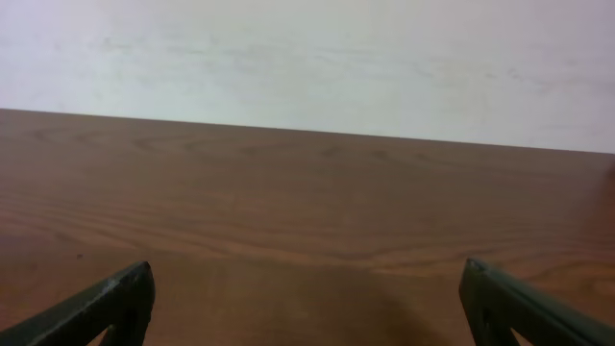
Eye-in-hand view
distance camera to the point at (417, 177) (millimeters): 478
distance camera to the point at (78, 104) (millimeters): 633
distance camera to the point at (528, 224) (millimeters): 392
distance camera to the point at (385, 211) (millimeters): 401
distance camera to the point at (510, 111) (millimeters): 549
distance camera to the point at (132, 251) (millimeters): 326
